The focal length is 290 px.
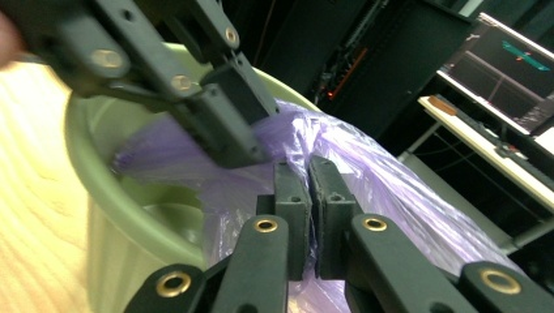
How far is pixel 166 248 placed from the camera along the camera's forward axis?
0.091m

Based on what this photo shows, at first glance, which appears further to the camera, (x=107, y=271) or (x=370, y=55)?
(x=370, y=55)

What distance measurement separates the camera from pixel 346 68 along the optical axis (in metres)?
1.979

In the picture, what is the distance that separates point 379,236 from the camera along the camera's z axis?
0.205ft

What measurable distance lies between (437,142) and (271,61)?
1.133m

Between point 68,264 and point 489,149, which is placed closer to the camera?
point 68,264

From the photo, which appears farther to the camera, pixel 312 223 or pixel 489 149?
pixel 489 149

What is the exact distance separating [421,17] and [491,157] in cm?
84.2

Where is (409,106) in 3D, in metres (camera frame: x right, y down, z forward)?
(0.725, -0.274, 1.541)

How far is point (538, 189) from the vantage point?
3.912 ft

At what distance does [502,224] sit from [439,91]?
87.9 cm

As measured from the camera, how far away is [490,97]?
4.895ft

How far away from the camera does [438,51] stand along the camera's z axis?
1.406 metres

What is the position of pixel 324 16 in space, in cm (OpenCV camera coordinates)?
(23.6, -68.6, 138.1)

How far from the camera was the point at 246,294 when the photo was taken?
48 mm

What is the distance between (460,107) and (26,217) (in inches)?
72.42

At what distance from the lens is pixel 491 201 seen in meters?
1.676
